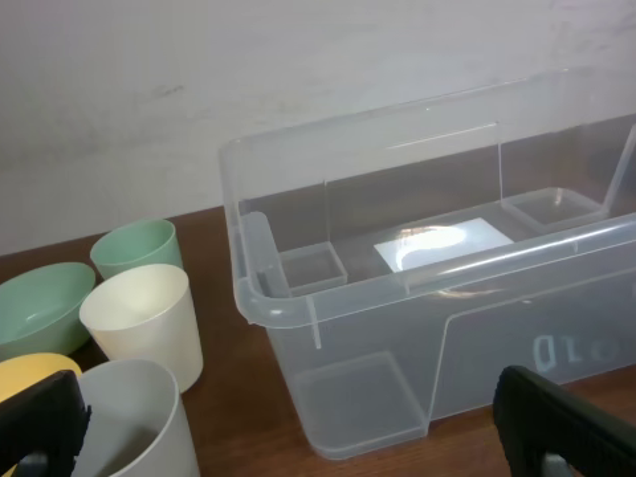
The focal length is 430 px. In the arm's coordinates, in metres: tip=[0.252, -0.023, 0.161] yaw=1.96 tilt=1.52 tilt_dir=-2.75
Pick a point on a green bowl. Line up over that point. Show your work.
Green bowl: pixel (20, 322)
Where the gripper would land: below the image
Offset right in the image ≈ -0.307 m
Offset up in the image ≈ 0.272 m
Image right, in the arm's axes = (cos(yaw), sin(yaw)) = (cos(1.96), sin(1.96)) = (-0.379, 0.925)
Image up, in the arm's axes = (-sin(yaw), cos(yaw)) = (-0.925, -0.379)
Move = offset right * image right + offset up * image up = -0.307 * (-0.379, 0.925) + 0.272 * (-0.925, -0.379) = (-0.135, -0.387) m
Target = tip + move = (0.252, -0.023) + (-0.135, -0.387) = (0.117, -0.410) m
Distance to move = sqrt((-0.135)^2 + (-0.387)^2) = 0.410 m
Lined up before the move (within 0.02 m)? 0.410 >= 0.02, so no
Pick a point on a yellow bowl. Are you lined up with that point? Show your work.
Yellow bowl: pixel (17, 372)
Where the gripper would land: below the image
Offset right in the image ≈ -0.227 m
Offset up in the image ≈ 0.161 m
Image right, in the arm's axes = (cos(yaw), sin(yaw)) = (cos(1.96), sin(1.96)) = (-0.379, 0.925)
Image up, in the arm's axes = (-sin(yaw), cos(yaw)) = (-0.925, -0.379)
Move = offset right * image right + offset up * image up = -0.227 * (-0.379, 0.925) + 0.161 * (-0.925, -0.379) = (-0.063, -0.271) m
Target = tip + move = (0.252, -0.023) + (-0.063, -0.271) = (0.189, -0.294) m
Distance to move = sqrt((-0.063)^2 + (-0.271)^2) = 0.278 m
Lined up (within 0.02 m)? 0.278 >= 0.02, so no
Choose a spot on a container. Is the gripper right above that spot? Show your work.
Container: pixel (465, 236)
Where the gripper would land: below the image
Offset right in the image ≈ 0.155 m
Offset up in the image ≈ 0.325 m
Image right, in the arm's axes = (cos(yaw), sin(yaw)) = (cos(1.96), sin(1.96)) = (-0.379, 0.925)
Image up, in the arm's axes = (-sin(yaw), cos(yaw)) = (-0.925, -0.379)
Move = offset right * image right + offset up * image up = 0.155 * (-0.379, 0.925) + 0.325 * (-0.925, -0.379) = (-0.359, 0.020) m
Target = tip + move = (0.252, -0.023) + (-0.359, 0.020) = (-0.107, -0.003) m
Distance to move = sqrt((-0.359)^2 + 0.020^2) = 0.360 m
Lined up (within 0.02 m)? 0.360 >= 0.02, so no
